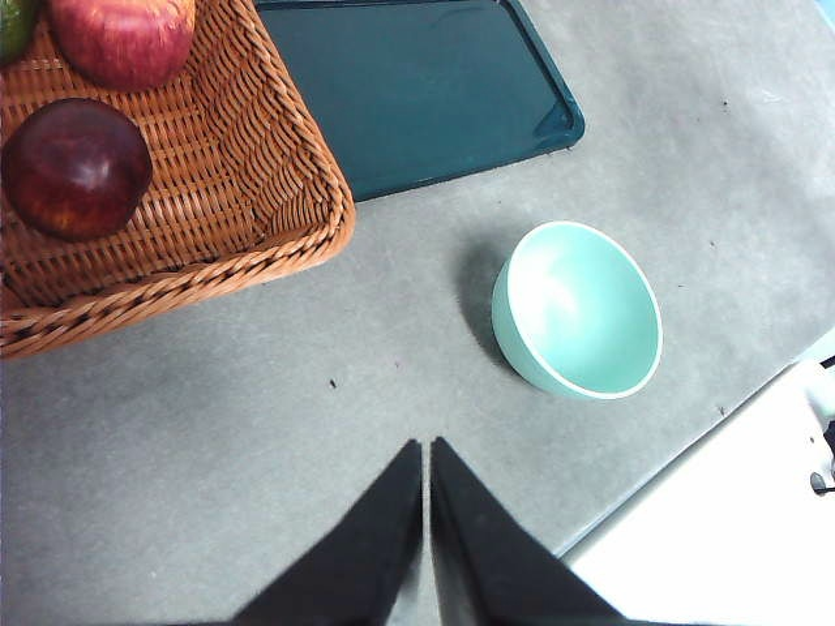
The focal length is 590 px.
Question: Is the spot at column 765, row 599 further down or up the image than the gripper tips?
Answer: down

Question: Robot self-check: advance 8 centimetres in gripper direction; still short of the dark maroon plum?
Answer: yes

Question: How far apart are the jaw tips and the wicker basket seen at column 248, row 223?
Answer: 26.1 centimetres

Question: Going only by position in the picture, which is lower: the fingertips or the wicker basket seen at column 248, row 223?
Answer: the fingertips

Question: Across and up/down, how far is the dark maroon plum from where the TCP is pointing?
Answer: left: 15.1 centimetres, up: 4.1 centimetres

